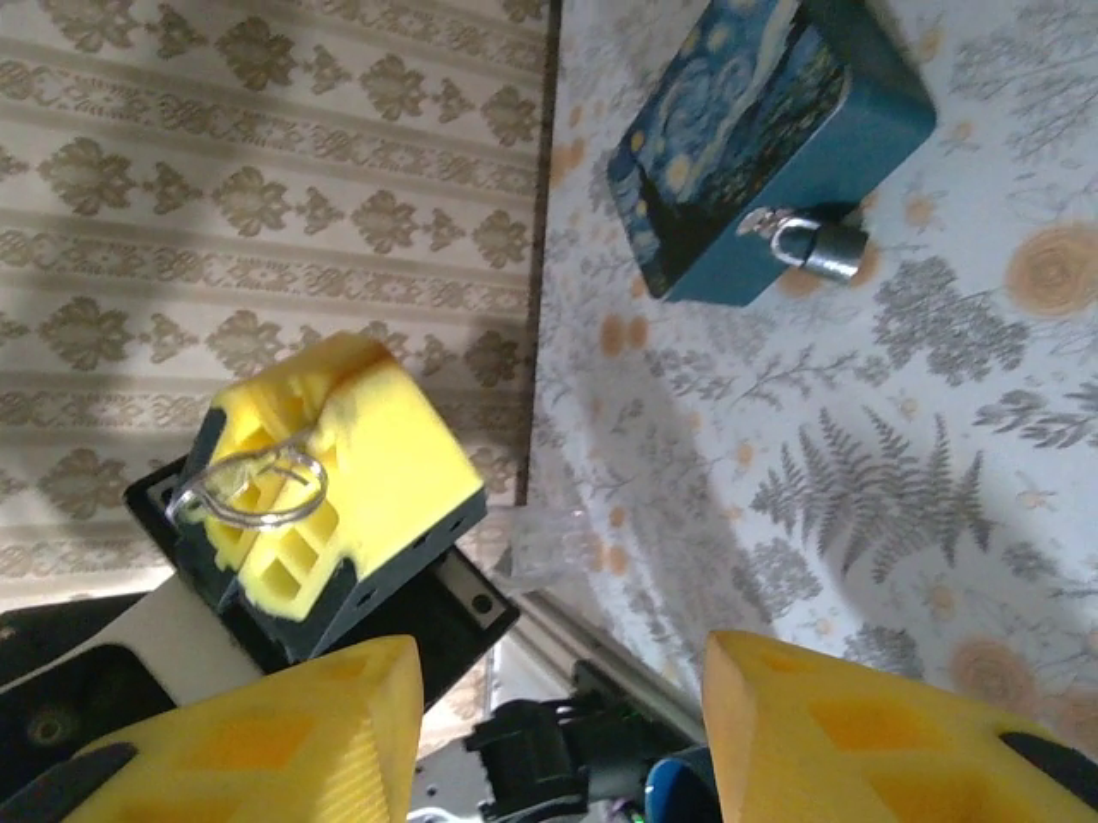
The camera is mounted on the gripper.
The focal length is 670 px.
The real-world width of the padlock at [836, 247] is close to 0.03 m.
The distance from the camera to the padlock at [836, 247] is 0.38 m.
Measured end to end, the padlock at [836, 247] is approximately 0.05 m.
